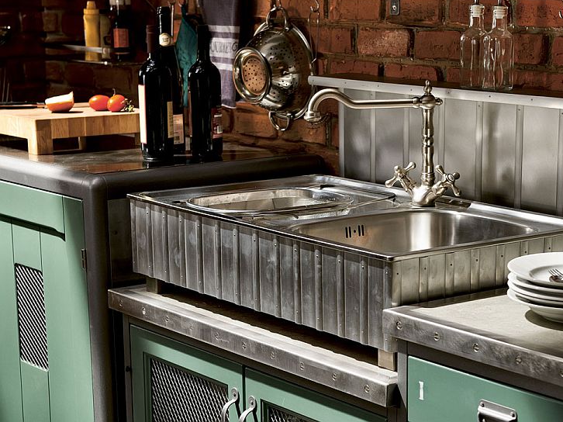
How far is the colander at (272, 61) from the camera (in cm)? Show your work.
Edge pixels: (239, 49), (306, 109)
Actual size ≈ 26.5 cm
Apparent size = √((306 − 239)² + (109 − 49)²) = 90 px
Focal length ≈ 1460 px
Depth = focal length × actual size ÷ apparent size = 1460 × 26.5 ÷ 90 = 429.9 cm
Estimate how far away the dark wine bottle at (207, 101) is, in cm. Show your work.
Edge pixels: (202, 23), (207, 161)
Actual size ≈ 38.3 cm
Apparent size = √((207 − 202)² + (161 − 23)²) = 138 px
Depth = focal length × actual size ÷ apparent size = 1460 × 38.3 ÷ 138 = 405.2 cm
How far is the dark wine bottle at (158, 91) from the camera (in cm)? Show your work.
Edge pixels: (152, 32), (158, 163)
Actual size ≈ 35.8 cm
Apparent size = √((158 − 152)² + (163 − 32)²) = 131 px
Depth = focal length × actual size ÷ apparent size = 1460 × 35.8 ÷ 131 = 399.0 cm
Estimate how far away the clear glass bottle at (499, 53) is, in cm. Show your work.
Edge pixels: (500, 5), (497, 90)
Actual size ≈ 20.0 cm
Apparent size = √((500 − 497)² + (90 − 5)²) = 85 px
Depth = focal length × actual size ÷ apparent size = 1460 × 20.0 ÷ 85 = 343.5 cm
